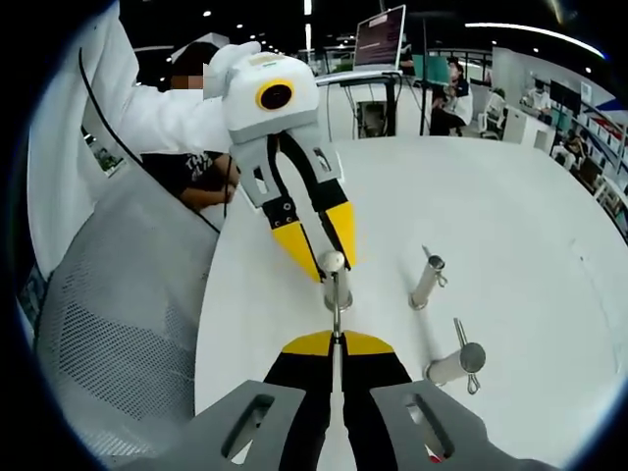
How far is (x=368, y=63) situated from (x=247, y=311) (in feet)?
2.65

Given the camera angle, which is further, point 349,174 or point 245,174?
point 349,174

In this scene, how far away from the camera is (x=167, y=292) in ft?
0.63

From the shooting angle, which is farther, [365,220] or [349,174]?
[349,174]

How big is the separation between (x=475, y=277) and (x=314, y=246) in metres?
0.19

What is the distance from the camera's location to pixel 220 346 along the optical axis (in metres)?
0.17

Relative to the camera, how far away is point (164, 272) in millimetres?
195

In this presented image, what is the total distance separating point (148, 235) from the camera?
18.4 cm

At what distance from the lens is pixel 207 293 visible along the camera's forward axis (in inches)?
8.36

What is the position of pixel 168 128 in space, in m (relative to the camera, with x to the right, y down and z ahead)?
(-0.206, -0.146, 0.182)

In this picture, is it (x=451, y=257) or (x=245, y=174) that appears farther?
(x=451, y=257)

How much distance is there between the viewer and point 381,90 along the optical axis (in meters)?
1.47

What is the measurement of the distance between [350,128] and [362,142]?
118.7 centimetres

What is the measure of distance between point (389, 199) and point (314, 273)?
0.20 metres

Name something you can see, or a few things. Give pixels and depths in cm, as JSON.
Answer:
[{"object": "pin", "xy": [335, 279], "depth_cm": 14.0}]

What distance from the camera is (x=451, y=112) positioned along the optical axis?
1.53m

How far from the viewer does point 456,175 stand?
0.33m

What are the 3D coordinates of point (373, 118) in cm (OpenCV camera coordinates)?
(57.6, -149.8, 220.1)
